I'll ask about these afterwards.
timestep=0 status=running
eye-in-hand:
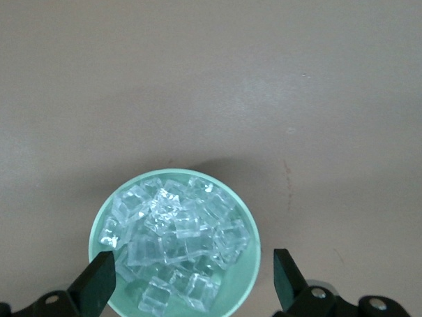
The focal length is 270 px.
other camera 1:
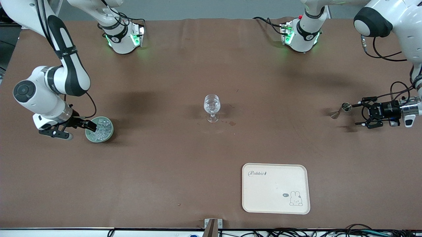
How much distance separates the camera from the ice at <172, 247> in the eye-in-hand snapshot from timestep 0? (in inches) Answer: 9.0 in
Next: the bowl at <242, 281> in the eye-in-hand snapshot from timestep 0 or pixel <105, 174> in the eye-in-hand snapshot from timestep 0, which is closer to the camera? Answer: the bowl at <242, 281> in the eye-in-hand snapshot from timestep 0
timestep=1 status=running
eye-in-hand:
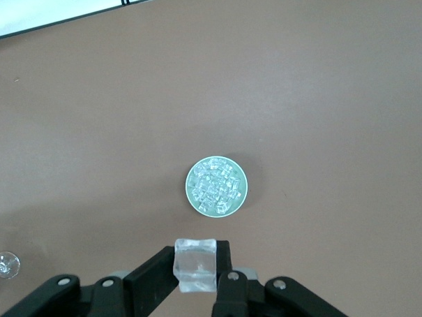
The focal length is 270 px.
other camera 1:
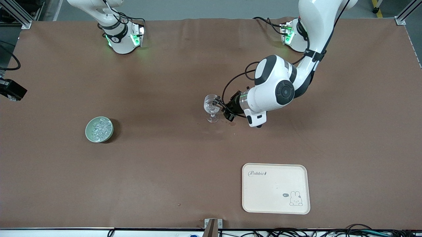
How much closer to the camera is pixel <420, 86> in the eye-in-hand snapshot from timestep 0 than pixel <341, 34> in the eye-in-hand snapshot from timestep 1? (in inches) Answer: 13.5 in
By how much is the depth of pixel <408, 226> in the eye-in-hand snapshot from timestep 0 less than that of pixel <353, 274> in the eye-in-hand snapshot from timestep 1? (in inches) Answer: 14.7 in
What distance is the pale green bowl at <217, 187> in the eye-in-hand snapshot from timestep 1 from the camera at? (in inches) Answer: 23.7 in
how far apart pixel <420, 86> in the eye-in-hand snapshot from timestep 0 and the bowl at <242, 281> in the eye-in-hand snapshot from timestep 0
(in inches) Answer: 9.6 in
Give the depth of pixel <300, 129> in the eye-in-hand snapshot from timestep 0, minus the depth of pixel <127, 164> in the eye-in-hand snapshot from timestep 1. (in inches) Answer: -15.3 in
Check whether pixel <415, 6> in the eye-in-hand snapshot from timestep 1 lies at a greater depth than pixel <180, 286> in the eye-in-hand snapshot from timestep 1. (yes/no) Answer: yes
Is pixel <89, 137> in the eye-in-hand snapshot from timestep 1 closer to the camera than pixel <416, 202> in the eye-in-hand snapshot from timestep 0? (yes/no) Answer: no
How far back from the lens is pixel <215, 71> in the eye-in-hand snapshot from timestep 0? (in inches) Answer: 9.9 in
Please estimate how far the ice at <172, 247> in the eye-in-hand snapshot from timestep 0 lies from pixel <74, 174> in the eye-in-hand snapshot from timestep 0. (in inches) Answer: 4.7 in
